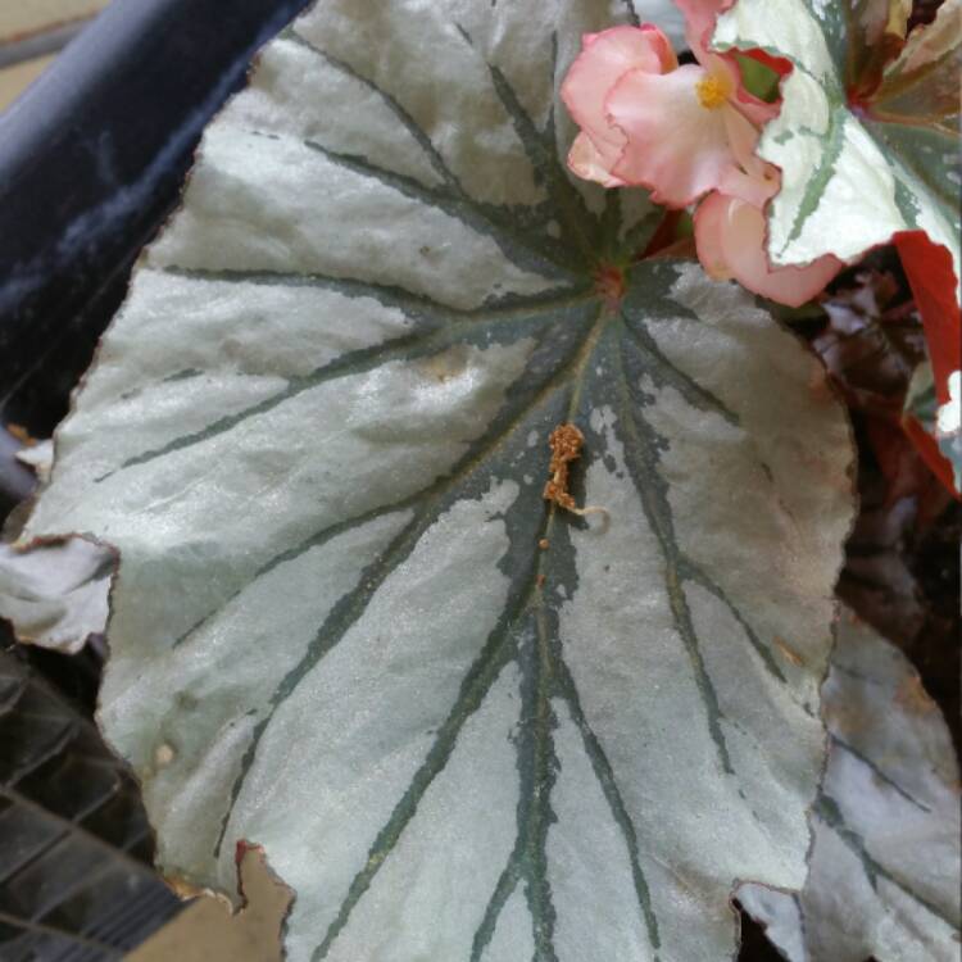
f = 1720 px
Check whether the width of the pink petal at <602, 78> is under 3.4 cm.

yes

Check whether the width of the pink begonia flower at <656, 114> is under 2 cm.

no

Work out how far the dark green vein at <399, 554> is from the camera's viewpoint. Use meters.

0.32 m

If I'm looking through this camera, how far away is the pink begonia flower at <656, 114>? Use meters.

0.29 m

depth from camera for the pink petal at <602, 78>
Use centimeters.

29 cm

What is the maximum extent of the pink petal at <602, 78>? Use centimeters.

3 cm

